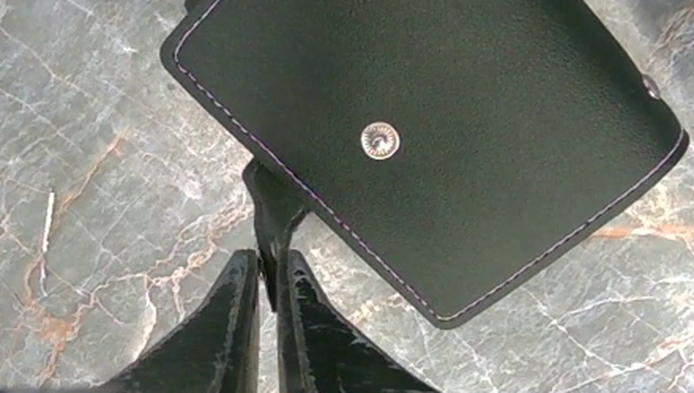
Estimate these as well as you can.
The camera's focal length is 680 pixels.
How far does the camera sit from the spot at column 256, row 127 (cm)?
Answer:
16.3 cm
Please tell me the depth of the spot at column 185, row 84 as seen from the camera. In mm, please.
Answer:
161 mm
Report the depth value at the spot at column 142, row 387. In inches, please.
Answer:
3.0 in
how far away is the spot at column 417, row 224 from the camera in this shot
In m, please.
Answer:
0.171 m
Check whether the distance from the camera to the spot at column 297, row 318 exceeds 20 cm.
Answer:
no
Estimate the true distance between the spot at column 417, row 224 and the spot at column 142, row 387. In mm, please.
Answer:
104 mm
